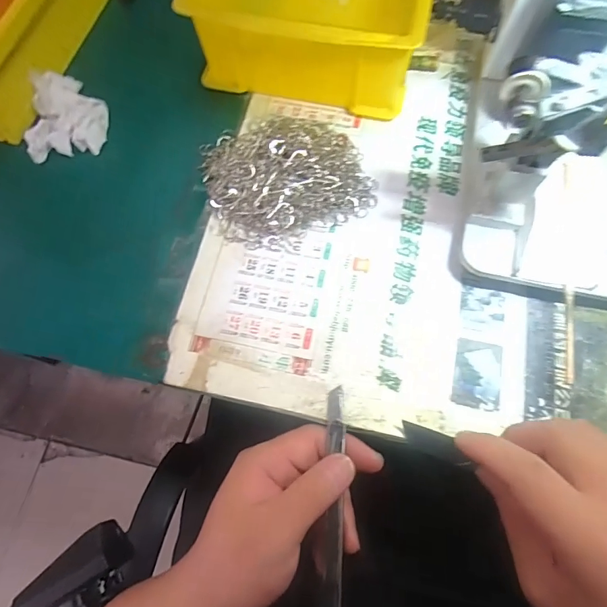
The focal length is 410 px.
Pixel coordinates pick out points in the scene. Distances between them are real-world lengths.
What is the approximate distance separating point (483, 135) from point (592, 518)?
0.260 meters

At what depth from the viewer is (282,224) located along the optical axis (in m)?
0.302

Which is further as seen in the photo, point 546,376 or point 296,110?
point 296,110

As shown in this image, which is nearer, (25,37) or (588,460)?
(588,460)

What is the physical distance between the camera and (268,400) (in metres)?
0.268

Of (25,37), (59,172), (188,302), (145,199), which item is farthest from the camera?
(145,199)

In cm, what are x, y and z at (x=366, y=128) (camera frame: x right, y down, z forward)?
(5.3, -14.6, 34.2)

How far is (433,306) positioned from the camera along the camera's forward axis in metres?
0.287

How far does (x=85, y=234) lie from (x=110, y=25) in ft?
0.660

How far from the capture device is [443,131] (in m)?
0.340

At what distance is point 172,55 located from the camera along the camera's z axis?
0.443 m

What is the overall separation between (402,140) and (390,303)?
0.474ft

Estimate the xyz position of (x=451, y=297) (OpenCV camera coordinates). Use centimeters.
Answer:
(10.5, -0.4, 28.9)

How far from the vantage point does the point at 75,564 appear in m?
0.264

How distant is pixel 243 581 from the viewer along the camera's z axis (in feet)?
0.708

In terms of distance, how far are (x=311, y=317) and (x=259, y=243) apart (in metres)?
0.070

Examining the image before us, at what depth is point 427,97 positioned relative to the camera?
352 mm

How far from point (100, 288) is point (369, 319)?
1.037 ft

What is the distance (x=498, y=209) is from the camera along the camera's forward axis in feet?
0.920

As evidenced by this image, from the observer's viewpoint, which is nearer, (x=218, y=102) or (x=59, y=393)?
(x=218, y=102)

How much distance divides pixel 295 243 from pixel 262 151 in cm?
8.1

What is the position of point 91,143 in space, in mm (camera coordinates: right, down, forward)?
(-172, -129, 332)

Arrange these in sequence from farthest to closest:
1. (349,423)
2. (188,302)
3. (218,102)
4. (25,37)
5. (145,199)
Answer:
(218,102), (145,199), (25,37), (188,302), (349,423)
